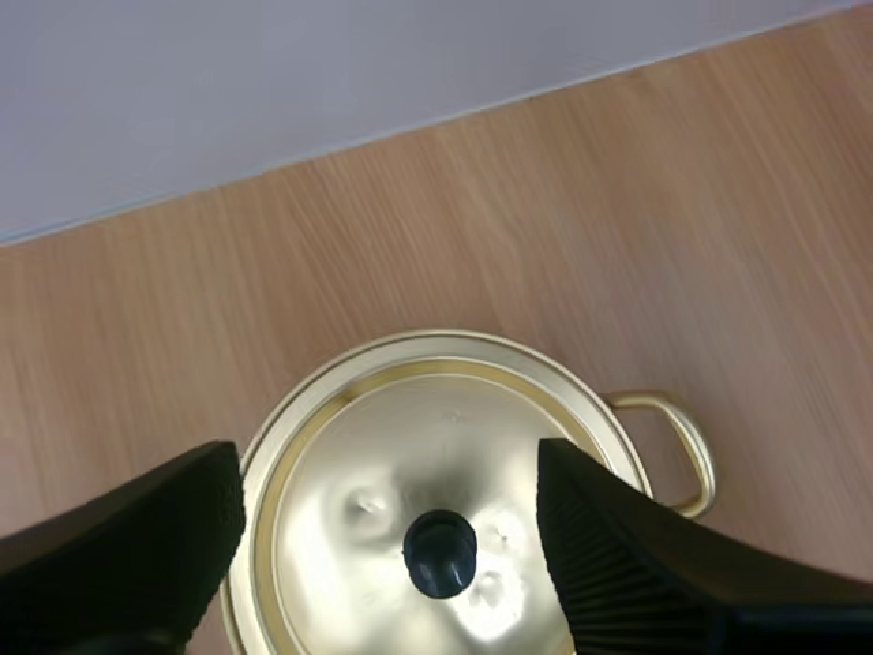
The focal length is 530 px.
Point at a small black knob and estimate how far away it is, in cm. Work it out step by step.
Location: (441, 538)
Edge pixels: (440, 511), (440, 598)
Span in pixels = 598 - 511 = 87 px
Physical span ≈ 2.7 cm
Depth = focal length * physical span / span in pixels = 530 * 2.7 / 87 = 16.4 cm
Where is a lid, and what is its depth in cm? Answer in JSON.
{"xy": [392, 538], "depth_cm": 18.5}
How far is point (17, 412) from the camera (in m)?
0.247
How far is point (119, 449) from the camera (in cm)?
24.9
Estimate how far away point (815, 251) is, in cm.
29.3
